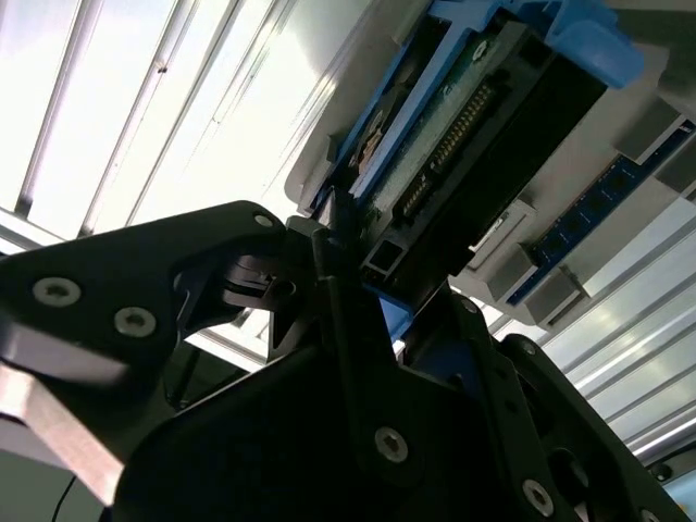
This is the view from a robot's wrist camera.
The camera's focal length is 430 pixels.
Tell me the distance between the camera and point x=362, y=182.

Approximately 15.3 cm.

how far apart point x=54, y=144 and point x=362, y=182

Approximately 21.4 cm.

Point x=54, y=144: less than 50 cm from camera?

Yes.

Point x=605, y=362 or point x=455, y=296: which one is farther away from the camera?

Point x=605, y=362.

Range to point x=369, y=374?

Approximately 7.8 cm.

